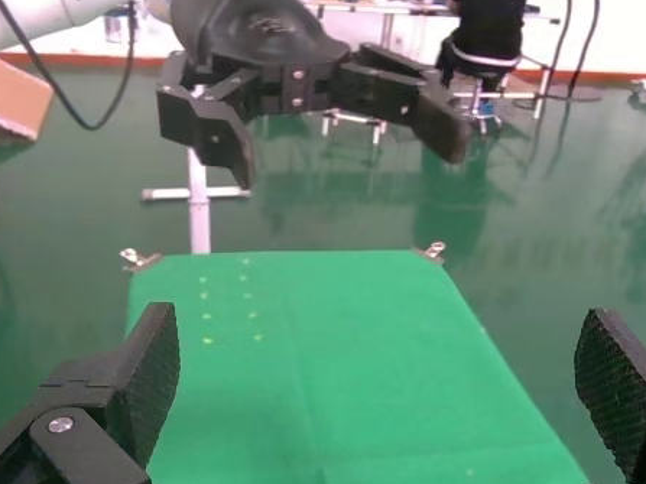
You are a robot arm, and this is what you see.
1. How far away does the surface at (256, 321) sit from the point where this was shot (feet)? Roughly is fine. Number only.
3
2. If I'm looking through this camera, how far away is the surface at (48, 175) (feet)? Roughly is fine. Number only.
11
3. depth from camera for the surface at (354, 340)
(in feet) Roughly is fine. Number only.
3
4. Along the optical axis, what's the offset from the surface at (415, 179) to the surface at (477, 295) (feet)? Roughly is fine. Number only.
-3
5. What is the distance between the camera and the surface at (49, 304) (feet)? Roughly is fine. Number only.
7
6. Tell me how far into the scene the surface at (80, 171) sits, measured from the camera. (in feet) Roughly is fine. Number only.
11
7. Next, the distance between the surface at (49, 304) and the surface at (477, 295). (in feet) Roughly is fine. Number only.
5
